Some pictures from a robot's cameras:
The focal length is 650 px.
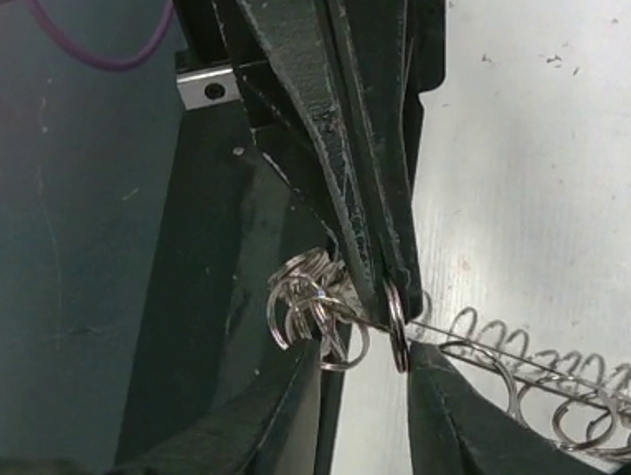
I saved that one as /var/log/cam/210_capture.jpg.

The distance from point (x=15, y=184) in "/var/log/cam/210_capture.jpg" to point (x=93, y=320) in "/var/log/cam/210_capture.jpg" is 150 millimetres.
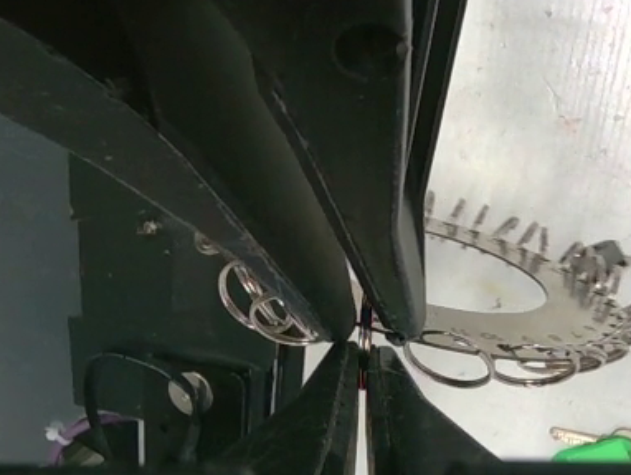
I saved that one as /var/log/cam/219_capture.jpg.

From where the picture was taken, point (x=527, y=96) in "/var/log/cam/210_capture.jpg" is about 400 millimetres away.
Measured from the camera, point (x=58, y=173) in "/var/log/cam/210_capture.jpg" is 541 millimetres away.
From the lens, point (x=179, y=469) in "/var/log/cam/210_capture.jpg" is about 78 millimetres away.
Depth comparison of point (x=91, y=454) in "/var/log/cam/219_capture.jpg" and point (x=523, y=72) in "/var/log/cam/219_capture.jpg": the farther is point (x=91, y=454) in "/var/log/cam/219_capture.jpg".
